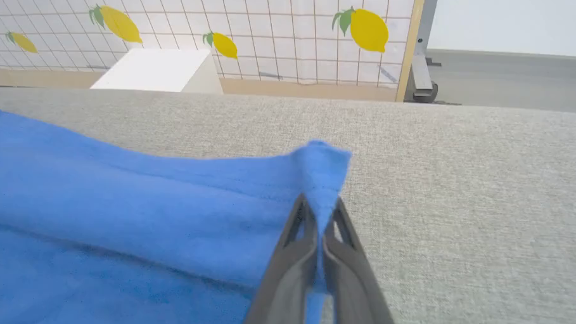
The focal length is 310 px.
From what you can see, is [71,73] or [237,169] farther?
[71,73]

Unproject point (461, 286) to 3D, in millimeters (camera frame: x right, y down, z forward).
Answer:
(79, 57, 135)

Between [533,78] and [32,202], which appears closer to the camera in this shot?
[32,202]

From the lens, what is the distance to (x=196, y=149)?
21.8cm

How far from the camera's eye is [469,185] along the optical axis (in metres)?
0.176

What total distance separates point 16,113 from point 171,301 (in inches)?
9.54

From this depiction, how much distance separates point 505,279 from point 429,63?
2.849 feet

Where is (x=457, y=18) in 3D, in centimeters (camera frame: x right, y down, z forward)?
(43.5, -36.8, 77.5)

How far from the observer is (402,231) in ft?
0.517

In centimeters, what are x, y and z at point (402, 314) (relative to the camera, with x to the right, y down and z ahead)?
(4.9, 6.5, 12.9)

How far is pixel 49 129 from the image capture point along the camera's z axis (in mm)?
231

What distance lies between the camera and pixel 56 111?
0.885 ft

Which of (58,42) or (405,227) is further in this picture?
(58,42)

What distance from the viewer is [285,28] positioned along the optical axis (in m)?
0.704

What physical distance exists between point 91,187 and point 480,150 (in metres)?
0.237

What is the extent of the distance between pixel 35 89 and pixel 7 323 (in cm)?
24.6

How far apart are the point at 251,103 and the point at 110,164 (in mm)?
110

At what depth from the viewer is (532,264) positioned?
139 mm

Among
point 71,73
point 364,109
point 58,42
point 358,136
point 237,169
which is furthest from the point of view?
point 71,73

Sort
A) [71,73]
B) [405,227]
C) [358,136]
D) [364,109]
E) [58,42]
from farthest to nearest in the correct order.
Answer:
[71,73] → [58,42] → [364,109] → [358,136] → [405,227]

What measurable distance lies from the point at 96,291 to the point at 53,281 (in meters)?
0.024

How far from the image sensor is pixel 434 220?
0.161m

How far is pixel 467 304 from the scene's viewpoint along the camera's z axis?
12.9cm
